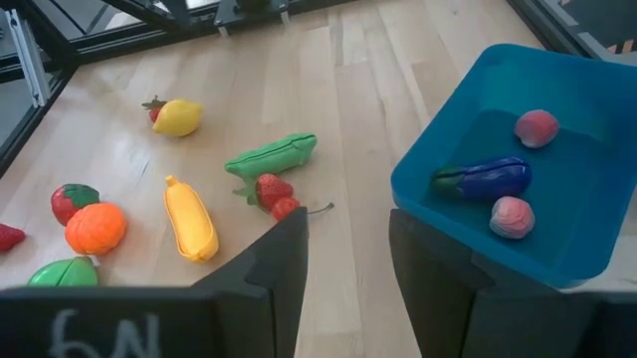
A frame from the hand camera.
Please tell me how far I should go up or down in the tool frame to center on the banana at column 195, row 235. Measure in m. Format: JSON Count down as positive.
=> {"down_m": 0.087}
How far the fingers are from the small pink toy fruit at column 512, row 223 (m)? Format: JSON
=> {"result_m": 0.187}
fingers to the eggplant how far
Measure in m. Format: JSON
=> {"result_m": 0.191}
left or right of the jaws: the green pea pod at column 284, row 154
Format: JSON
=> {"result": "left"}
